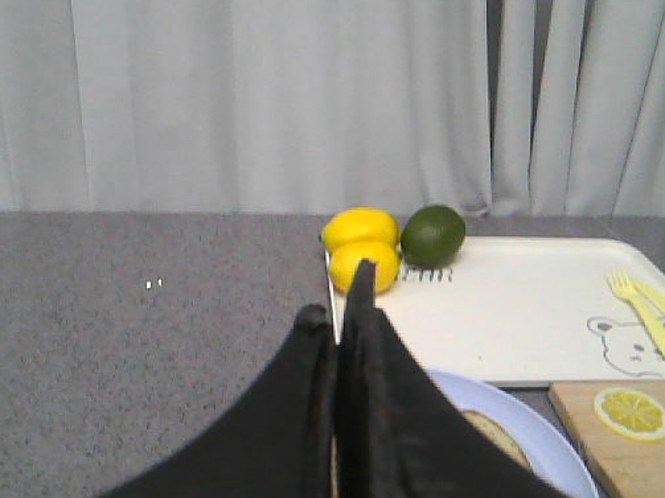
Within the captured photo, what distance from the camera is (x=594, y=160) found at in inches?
33.92

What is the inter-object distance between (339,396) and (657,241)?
83.6 cm

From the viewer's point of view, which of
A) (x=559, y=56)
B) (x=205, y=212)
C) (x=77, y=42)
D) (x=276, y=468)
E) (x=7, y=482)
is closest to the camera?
(x=276, y=468)

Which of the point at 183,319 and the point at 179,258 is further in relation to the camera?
the point at 179,258

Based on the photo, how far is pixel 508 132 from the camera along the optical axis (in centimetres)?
82.5

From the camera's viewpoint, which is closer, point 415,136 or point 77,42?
point 77,42

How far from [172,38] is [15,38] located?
0.557ft

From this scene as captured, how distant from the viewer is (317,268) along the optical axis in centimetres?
73.3

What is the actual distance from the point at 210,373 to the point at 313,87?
0.381 metres

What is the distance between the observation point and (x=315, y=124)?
31.82 inches

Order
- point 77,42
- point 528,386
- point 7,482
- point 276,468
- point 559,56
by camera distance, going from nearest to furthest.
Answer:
point 276,468, point 7,482, point 528,386, point 77,42, point 559,56

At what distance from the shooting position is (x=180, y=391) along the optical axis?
549 millimetres

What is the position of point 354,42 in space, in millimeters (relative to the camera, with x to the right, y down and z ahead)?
(27, -246, 761)

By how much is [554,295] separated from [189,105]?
476 millimetres

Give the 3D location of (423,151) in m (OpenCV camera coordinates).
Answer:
(0.120, -0.128, 0.841)

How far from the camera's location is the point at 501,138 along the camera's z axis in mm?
829

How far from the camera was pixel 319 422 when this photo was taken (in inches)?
3.43

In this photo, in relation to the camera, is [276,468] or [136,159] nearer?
[276,468]

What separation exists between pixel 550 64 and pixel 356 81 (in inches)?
9.64

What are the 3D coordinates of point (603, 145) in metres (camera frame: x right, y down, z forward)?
(0.361, -0.137, 0.853)

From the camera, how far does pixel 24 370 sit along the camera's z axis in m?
0.567

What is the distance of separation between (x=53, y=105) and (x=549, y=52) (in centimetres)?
60.1

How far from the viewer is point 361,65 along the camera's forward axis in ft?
2.542
